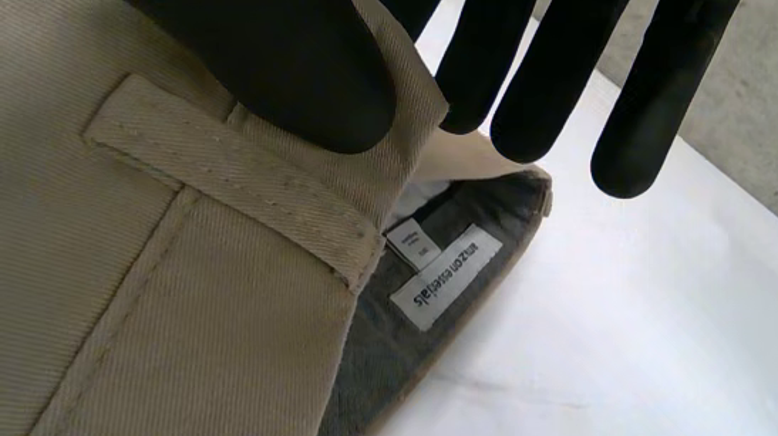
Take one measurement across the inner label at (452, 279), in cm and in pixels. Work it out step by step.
Physical span ~ 1.7 cm
Edge pixels: (433, 260), (464, 290)
Apparent span = sqrt((464 - 433)**2 + (290 - 260)**2) = 43 px
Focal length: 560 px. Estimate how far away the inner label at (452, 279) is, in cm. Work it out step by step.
Distance from the camera = focal length * physical span / apparent span = 560 * 1.7 / 43 = 22.1 cm
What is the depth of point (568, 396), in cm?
21.6
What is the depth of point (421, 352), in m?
0.195
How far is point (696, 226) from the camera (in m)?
0.430
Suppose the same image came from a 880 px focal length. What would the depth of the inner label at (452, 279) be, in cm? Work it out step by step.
Distance from the camera = focal length * physical span / apparent span = 880 * 1.7 / 43 = 34.8 cm
